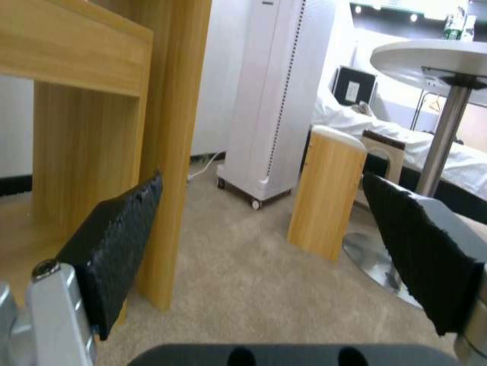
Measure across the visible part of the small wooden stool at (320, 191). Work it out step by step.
True size ≈ 20.4 cm
Edge pixels: (300, 186), (354, 200)
Apparent size = sqrt((354 - 300)^2 + (200 - 186)^2) = 56 px
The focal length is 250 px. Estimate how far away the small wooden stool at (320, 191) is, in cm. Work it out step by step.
Distance = focal length * true size / apparent size = 250 * 20.4 / 56 = 91.1 cm
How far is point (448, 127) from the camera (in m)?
0.932
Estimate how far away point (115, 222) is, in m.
0.085
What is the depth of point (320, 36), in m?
1.169
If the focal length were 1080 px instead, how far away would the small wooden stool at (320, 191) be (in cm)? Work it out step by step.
Distance = focal length * true size / apparent size = 1080 * 20.4 / 56 = 393.4 cm
